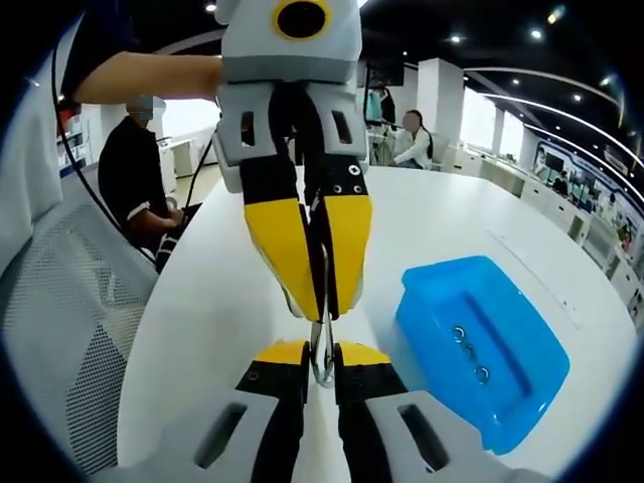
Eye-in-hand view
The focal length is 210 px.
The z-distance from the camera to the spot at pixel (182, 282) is 8.3 inches.
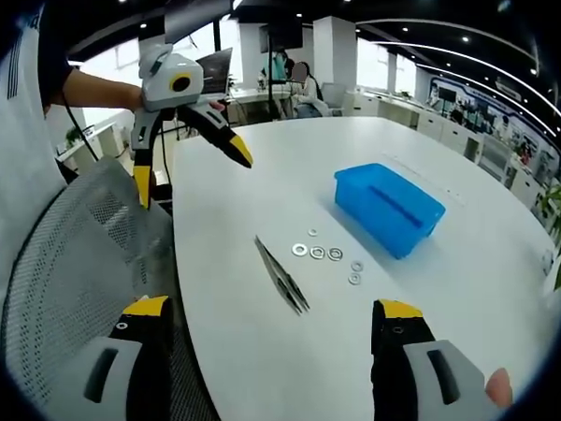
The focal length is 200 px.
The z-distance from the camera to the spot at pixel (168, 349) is 2.6 inches.
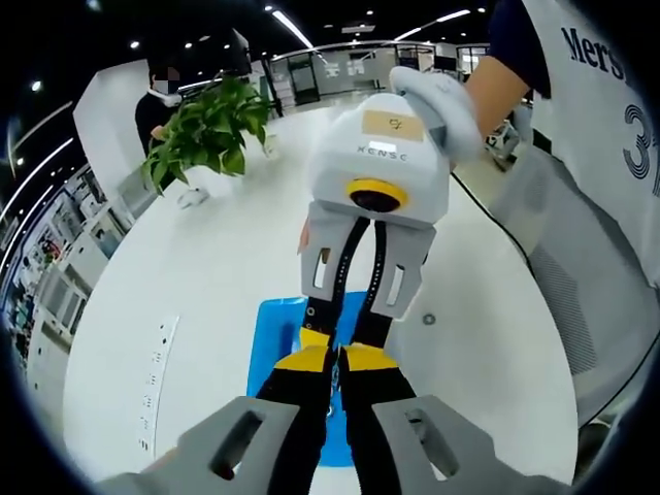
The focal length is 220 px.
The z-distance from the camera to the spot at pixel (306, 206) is 17.3 inches.
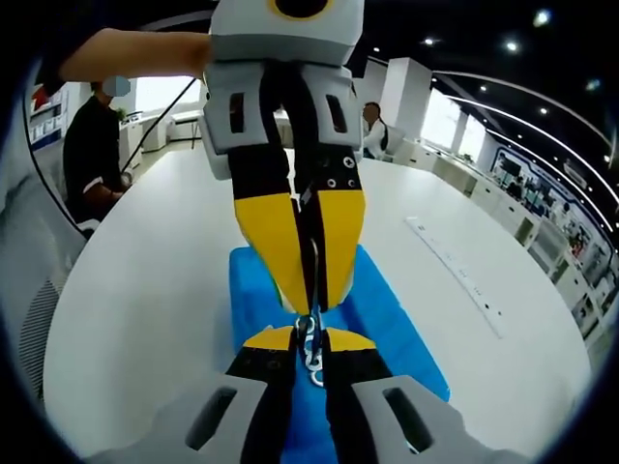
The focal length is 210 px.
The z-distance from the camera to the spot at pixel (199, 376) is 4.5 inches.
